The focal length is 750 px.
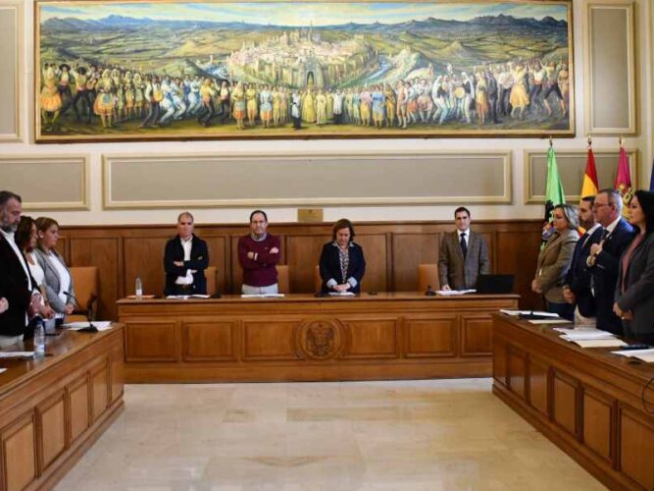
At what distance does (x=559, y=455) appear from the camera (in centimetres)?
491

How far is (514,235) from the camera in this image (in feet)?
32.4

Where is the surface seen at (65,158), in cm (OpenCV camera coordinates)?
(-339, -113, 984)

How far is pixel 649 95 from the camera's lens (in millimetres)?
9742

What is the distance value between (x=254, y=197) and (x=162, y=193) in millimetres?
1201

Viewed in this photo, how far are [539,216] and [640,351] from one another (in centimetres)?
589

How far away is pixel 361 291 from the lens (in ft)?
31.9

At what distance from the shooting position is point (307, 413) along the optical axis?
6.33 m

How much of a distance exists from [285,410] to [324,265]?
2.22 metres

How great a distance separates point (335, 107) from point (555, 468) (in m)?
6.20

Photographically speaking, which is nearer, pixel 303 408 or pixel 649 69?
pixel 303 408

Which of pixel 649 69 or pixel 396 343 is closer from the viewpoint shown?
pixel 396 343

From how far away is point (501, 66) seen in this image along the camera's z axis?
387 inches

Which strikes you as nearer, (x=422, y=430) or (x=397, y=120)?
(x=422, y=430)

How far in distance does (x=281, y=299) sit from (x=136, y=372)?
5.52 feet

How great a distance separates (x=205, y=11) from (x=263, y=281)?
3.84 meters

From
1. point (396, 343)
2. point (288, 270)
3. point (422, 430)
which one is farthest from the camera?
point (288, 270)

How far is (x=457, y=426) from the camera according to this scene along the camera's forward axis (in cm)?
580

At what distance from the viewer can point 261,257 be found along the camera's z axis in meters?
8.19

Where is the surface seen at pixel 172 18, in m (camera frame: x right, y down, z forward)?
(-2.01, -2.95, 9.78)

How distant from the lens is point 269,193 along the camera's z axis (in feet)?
32.3

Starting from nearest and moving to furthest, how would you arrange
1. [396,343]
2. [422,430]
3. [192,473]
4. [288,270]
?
[192,473]
[422,430]
[396,343]
[288,270]

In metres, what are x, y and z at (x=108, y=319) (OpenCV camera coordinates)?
(-2.86, 0.97, 9.90)
